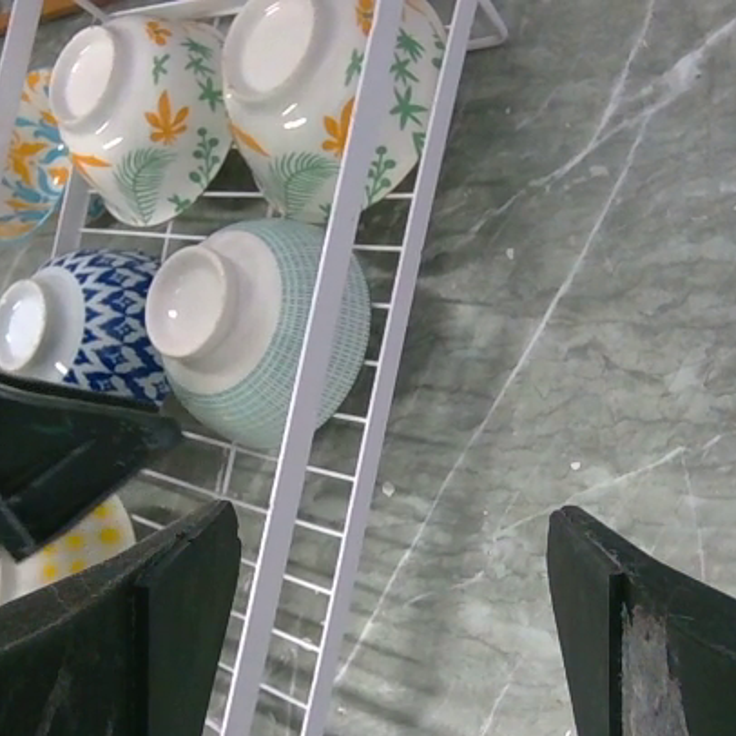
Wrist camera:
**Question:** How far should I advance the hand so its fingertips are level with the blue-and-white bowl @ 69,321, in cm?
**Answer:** 18.7 cm or so.

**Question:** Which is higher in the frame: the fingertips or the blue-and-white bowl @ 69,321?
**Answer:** In the frame, the blue-and-white bowl @ 69,321 appears higher than the fingertips.

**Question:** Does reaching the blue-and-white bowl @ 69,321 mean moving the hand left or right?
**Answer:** The answer is left.

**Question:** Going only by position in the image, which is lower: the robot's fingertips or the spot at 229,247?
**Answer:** In the image, the robot's fingertips appear lower than the spot at 229,247.

